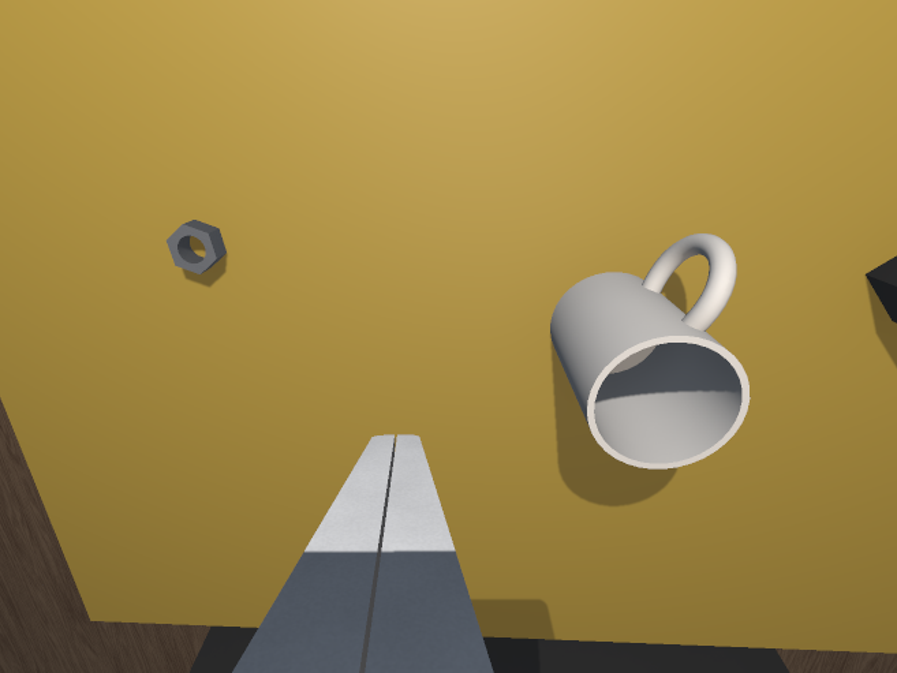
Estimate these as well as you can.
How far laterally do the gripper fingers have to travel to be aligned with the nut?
left: 13 centimeters
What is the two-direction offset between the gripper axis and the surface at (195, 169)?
left: 12 centimeters, up: 9 centimeters
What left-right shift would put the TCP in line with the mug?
right: 14 centimeters
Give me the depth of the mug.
~27 centimeters
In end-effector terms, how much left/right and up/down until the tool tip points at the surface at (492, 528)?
right: 6 centimeters, down: 16 centimeters
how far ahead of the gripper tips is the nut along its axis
~14 centimeters
